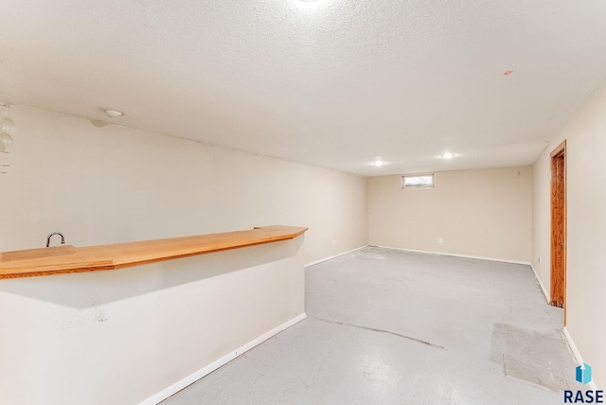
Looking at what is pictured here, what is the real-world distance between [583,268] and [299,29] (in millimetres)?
2694

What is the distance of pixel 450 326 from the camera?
2.76 metres

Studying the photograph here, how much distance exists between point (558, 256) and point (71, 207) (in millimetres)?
5326

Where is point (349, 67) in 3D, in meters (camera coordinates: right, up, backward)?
(0.28, 0.81, -1.58)

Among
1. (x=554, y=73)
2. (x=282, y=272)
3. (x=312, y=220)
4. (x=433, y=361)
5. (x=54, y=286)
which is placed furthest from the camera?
(x=312, y=220)

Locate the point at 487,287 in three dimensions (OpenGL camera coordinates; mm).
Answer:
(2832, -1303, -4055)

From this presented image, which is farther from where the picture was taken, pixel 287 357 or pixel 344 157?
pixel 344 157

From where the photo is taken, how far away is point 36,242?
2.21 m

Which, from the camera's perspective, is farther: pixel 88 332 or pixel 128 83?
pixel 128 83

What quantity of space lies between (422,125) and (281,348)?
2.57 meters

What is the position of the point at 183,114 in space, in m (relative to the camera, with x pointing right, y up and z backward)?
(-1.10, 0.80, -2.41)

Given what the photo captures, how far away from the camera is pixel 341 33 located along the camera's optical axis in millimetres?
1266

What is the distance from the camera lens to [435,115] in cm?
245

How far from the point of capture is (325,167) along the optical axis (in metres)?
5.82

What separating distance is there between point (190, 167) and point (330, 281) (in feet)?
9.04

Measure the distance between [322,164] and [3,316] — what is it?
463 centimetres

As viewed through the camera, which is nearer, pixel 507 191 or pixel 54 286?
pixel 54 286

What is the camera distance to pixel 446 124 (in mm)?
2713

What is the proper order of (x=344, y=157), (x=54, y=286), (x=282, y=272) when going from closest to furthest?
1. (x=54, y=286)
2. (x=282, y=272)
3. (x=344, y=157)

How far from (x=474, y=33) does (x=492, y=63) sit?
1.29ft

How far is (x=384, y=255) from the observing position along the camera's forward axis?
6.37 metres

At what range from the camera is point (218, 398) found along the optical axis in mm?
1744

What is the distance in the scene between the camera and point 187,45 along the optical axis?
4.50ft
